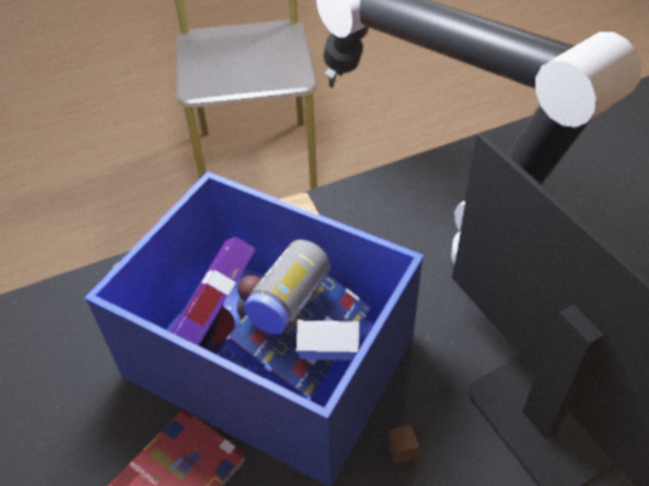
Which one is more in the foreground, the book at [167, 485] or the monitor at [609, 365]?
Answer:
monitor
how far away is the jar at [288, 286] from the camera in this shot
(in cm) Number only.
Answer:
101.4
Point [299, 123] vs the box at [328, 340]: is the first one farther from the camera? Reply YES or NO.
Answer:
YES
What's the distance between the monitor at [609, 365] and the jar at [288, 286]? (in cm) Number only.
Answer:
45.1
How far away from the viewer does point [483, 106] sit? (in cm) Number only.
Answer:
279.5
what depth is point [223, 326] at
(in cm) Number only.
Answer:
116.7
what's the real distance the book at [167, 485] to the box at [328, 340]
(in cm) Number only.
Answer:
32.4
